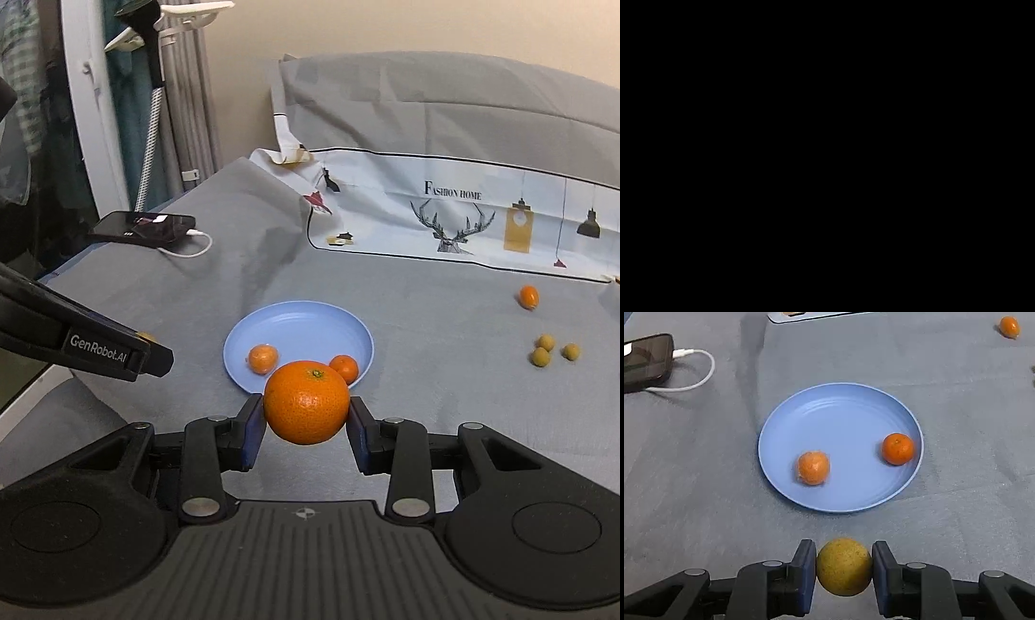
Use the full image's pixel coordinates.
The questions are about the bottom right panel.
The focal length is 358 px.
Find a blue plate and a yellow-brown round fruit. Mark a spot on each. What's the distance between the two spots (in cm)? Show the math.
Blue plate: pixel (808, 411), depth ≈ 47.5 cm
Yellow-brown round fruit: pixel (844, 565), depth ≈ 12.6 cm
Gap across the image ≈ 11.7 cm
Depth gap = 47.5 - 12.6 = 34.9 cm
Total distance = √(gap across the image² + depth gap²) = √(11.7² + 34.9²) = 36.8 cm
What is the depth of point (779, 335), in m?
0.600
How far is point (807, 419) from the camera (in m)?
0.469
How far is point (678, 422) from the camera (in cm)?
32.8
